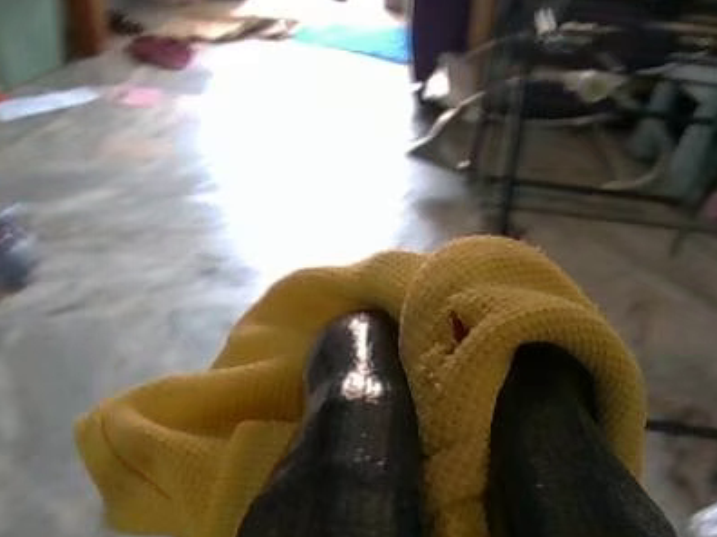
**Tell me how far into the scene the spot at pixel (272, 384) sits, measured from the camera. Give it in cm. Digits only.**
10.7

**Can you tell me whether the spot at pixel (435, 425) or the spot at pixel (67, 532) is closer to the camera?**
spot at pixel (435, 425)

**Depth reading at the yellow cloth at (520, 301) in cm? Digits only.**
7.1

**Next, the distance between the spot at pixel (67, 532) and the yellow cloth at (520, 301). Give it in cm. Digits only.**
99.4

**Where along the depth axis is the spot at pixel (493, 442), counting from the camera in cm? Digits only.**
6.4

